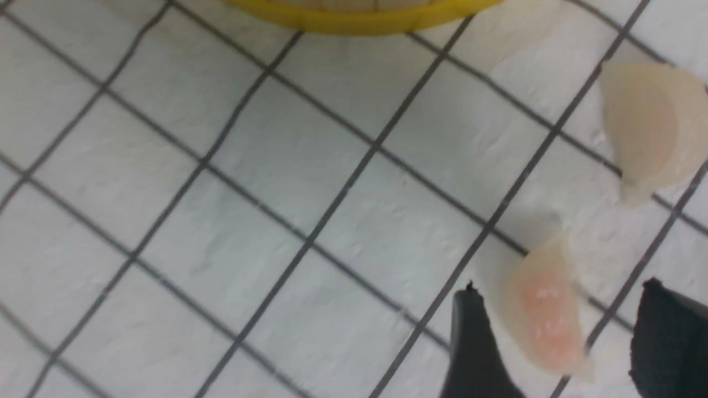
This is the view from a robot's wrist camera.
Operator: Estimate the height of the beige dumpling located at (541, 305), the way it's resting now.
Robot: 16 millimetres
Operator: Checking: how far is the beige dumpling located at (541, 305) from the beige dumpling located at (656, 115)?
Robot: 78 millimetres
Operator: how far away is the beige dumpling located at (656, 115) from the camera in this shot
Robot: 172 millimetres
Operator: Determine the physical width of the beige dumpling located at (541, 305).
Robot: 23 millimetres
